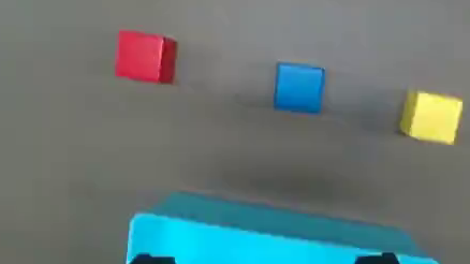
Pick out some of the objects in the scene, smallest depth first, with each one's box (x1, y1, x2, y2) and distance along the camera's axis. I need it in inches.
- red cube: [115, 30, 177, 84]; 17.2 in
- blue cube: [275, 62, 325, 114]; 17.4 in
- yellow cube: [400, 91, 462, 145]; 17.5 in

